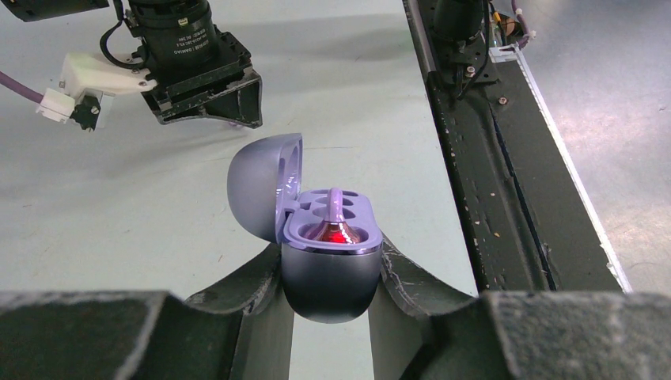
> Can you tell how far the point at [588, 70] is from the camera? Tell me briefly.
Roughly 43.3 cm.
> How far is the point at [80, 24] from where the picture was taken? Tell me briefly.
Estimated at 52.4 cm.
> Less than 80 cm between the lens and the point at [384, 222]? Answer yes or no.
yes
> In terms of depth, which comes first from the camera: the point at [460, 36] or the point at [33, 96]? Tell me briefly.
The point at [33, 96], it seems.
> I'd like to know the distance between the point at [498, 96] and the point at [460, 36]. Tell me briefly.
Roughly 9.7 cm in a straight line.
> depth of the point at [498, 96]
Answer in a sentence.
The camera is 41.6 cm from the point at [498, 96].
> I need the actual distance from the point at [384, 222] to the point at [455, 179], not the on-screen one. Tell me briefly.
Somewhere around 9.4 cm.
